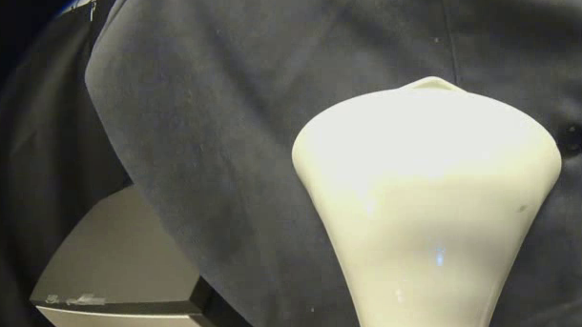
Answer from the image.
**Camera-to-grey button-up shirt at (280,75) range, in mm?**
150 millimeters.

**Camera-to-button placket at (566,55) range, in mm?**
92 millimeters.

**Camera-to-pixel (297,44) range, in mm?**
140 millimeters.

